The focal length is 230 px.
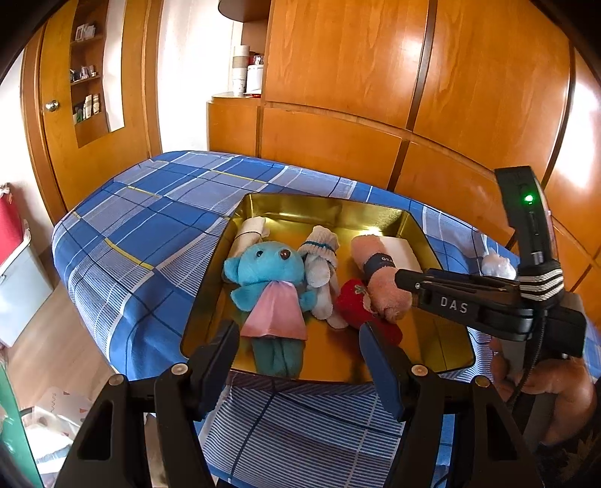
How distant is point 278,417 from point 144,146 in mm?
1849

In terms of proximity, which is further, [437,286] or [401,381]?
[437,286]

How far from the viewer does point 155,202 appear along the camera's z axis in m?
0.388

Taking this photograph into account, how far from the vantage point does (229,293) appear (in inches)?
10.09

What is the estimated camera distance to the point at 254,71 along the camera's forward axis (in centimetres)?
61.0

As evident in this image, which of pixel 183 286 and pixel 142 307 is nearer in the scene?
pixel 142 307

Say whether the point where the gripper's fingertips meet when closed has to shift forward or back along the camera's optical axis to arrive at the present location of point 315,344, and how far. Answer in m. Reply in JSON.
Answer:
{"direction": "forward", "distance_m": 0.095}

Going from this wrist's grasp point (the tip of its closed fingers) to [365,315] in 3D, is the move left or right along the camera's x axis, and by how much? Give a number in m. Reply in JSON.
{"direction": "right", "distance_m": 0.063}

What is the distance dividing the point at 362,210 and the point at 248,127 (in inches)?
17.22

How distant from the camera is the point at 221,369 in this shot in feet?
0.277

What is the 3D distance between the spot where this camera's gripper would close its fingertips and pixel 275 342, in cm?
7.6

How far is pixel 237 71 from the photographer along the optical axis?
694 millimetres

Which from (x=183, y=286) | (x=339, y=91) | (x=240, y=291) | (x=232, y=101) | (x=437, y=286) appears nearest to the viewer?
(x=437, y=286)

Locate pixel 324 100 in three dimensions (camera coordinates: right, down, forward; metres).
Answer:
(0.060, -0.374, 0.437)

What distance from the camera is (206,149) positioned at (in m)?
0.751

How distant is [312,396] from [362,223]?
0.276 metres

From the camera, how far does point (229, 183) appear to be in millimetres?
458

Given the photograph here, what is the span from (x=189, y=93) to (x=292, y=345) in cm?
156.3

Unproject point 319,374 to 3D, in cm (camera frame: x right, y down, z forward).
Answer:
(1.9, 10.8, 20.4)

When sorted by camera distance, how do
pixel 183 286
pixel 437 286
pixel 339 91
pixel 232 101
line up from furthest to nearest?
pixel 232 101, pixel 339 91, pixel 183 286, pixel 437 286

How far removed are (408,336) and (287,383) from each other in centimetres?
15.8

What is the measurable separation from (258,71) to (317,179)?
1.769ft

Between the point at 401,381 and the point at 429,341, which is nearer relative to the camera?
the point at 401,381

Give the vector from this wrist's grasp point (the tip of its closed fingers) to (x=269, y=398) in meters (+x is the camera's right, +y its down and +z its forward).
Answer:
(-0.026, 0.085, 0.047)

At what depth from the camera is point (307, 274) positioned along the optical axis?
0.253 meters

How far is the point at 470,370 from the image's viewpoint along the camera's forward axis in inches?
7.65

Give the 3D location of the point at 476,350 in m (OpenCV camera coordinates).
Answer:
(0.235, 0.116, 0.222)
